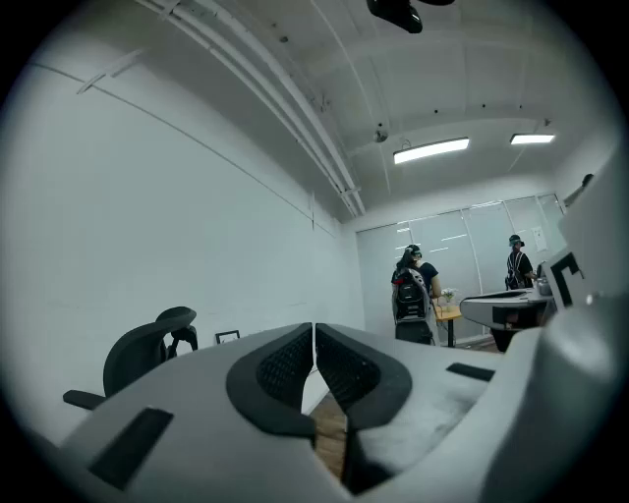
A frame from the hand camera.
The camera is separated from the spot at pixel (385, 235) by 288 centimetres.
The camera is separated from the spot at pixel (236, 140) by 107 centimetres.
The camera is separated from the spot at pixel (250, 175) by 118 centimetres.
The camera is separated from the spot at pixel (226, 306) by 82 centimetres.
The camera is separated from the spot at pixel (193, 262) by 70 centimetres.
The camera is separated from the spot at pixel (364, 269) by 295 centimetres.
